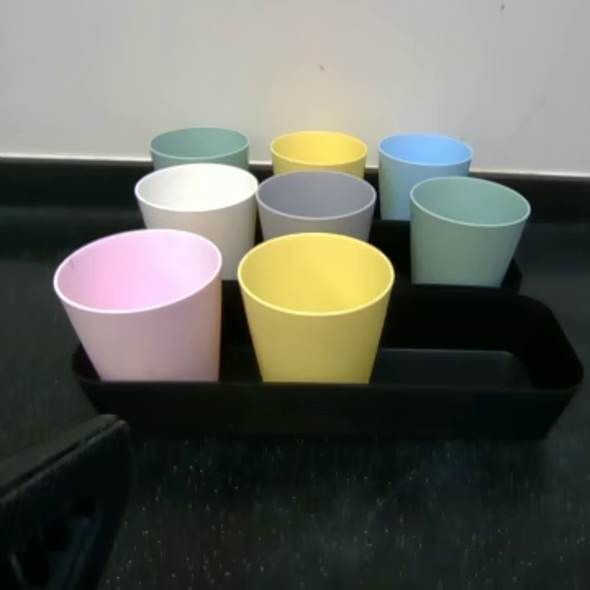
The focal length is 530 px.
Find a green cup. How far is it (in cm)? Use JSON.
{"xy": [472, 205], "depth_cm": 36.2}
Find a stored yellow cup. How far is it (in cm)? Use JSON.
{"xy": [315, 277], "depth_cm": 29.1}
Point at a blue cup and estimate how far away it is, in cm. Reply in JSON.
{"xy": [431, 149], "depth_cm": 43.8}
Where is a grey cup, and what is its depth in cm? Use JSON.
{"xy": [320, 202], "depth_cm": 36.5}
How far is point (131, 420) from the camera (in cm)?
27.0
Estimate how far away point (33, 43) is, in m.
0.413
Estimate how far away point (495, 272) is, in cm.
33.4
